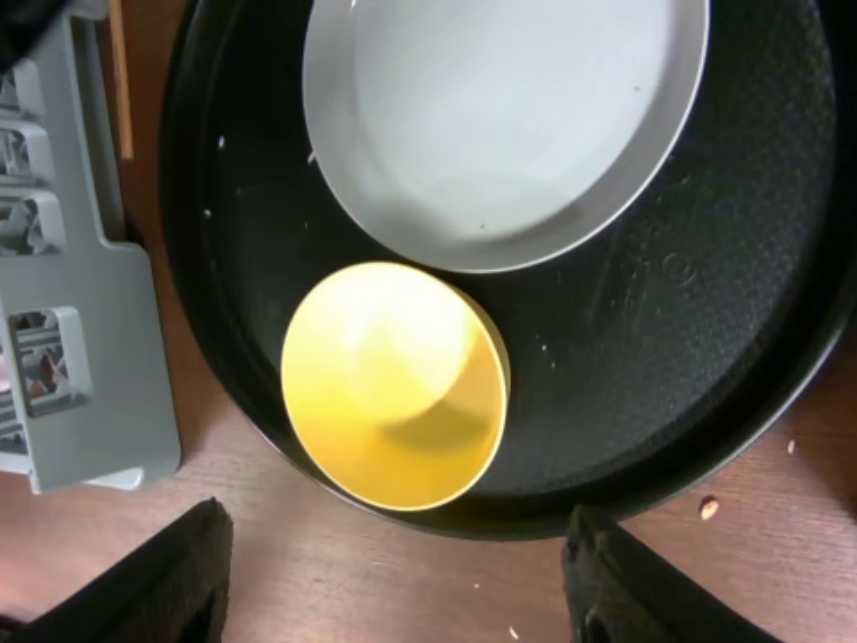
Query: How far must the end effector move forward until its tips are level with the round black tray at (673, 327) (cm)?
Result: 15.9 centimetres
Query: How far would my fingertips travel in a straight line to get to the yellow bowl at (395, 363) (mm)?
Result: 224 millimetres
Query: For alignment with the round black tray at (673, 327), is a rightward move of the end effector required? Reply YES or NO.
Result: YES
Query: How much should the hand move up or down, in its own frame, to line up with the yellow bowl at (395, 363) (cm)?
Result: down 8.3 centimetres
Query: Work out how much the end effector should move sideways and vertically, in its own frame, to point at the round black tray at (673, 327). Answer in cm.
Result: right 12.3 centimetres and down 3.8 centimetres
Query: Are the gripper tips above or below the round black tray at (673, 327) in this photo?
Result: below
